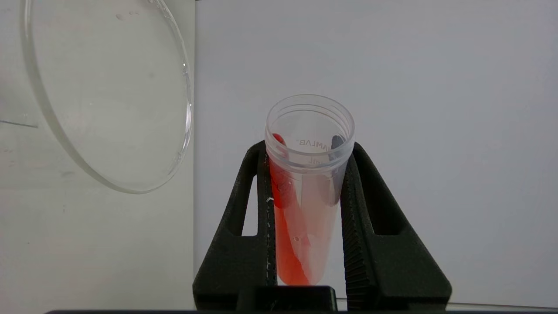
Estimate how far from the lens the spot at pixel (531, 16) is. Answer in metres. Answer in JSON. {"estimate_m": 0.33}
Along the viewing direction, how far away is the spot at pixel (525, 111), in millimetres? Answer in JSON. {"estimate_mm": 323}
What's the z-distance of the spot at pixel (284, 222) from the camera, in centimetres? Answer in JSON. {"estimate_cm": 12}
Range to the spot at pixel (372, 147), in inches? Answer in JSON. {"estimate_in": 14}
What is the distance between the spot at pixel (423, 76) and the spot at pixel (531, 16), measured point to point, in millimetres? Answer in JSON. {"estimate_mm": 138}
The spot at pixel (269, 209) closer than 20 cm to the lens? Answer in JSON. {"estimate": true}
